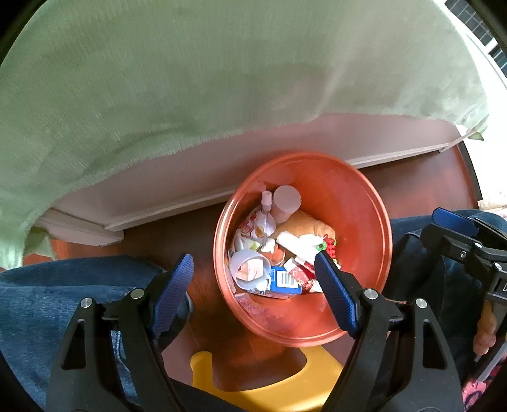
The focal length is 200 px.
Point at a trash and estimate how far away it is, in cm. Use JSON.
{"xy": [285, 198], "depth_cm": 30.2}
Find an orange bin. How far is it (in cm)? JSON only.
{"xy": [338, 196], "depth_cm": 29.5}
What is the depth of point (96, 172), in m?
0.119
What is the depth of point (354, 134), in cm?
25.6
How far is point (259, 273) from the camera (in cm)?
30.2
